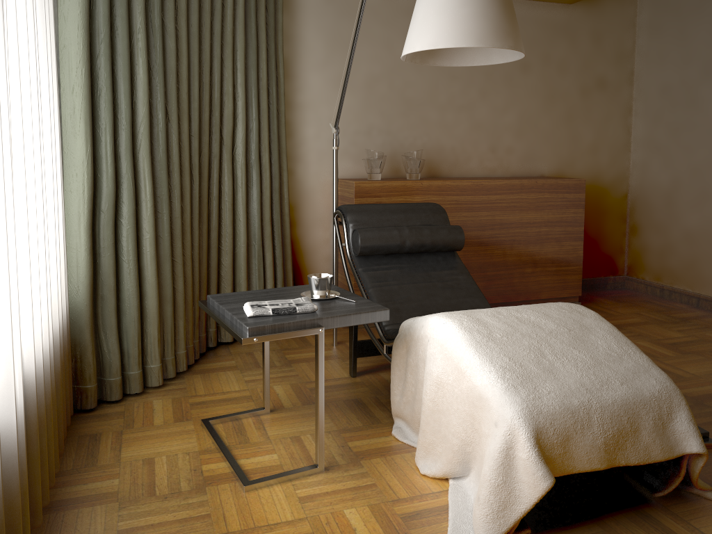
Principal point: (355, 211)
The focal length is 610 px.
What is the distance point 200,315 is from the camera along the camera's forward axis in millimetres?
3192

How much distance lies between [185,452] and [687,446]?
5.32ft

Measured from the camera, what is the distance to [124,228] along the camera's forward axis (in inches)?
102

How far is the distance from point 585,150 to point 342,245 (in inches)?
98.2

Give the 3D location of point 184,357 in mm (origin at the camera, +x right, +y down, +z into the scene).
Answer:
(-819, 694, 2935)

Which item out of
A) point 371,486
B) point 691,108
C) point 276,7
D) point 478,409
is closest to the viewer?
point 478,409

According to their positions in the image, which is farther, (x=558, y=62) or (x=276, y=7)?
(x=558, y=62)

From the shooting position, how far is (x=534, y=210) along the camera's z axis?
4.08m

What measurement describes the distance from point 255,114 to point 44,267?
180cm

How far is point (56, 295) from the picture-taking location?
6.71 ft

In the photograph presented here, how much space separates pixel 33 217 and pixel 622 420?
1749 mm

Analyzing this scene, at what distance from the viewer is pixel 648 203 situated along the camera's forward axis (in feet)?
15.4

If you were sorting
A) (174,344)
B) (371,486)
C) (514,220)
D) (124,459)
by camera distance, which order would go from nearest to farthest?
(371,486)
(124,459)
(174,344)
(514,220)

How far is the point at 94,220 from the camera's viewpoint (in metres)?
2.52

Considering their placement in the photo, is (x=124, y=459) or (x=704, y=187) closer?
(x=124, y=459)

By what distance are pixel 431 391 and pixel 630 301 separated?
3.01 meters

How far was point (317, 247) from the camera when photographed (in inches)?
160

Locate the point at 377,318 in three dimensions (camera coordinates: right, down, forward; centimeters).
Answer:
(8, 37, 213)

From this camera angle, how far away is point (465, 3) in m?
2.06

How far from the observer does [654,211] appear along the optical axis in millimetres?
4640

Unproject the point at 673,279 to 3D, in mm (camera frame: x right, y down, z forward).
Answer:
(2322, 493, 4493)

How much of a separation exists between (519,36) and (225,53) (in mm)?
1668

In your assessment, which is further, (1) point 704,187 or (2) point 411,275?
(1) point 704,187
